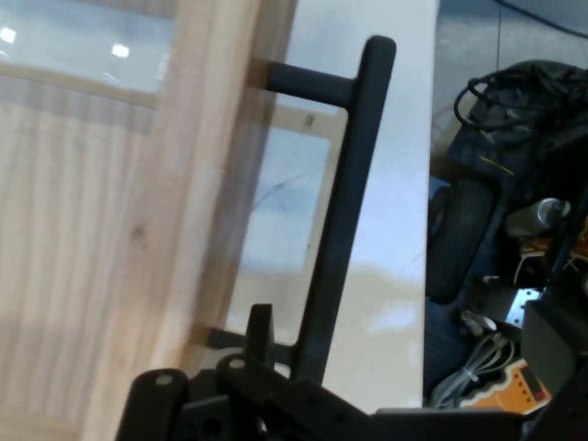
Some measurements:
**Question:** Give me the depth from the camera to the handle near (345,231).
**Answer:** 25.2 cm.

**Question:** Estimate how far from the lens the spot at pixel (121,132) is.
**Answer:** 32.2 cm.

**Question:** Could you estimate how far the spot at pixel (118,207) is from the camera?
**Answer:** 31.7 cm.

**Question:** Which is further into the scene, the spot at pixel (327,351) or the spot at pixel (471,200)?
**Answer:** The spot at pixel (471,200).

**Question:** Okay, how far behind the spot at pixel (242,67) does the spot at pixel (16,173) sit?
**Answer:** 10.7 cm.

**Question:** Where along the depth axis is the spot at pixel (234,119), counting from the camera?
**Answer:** 21.7 cm.

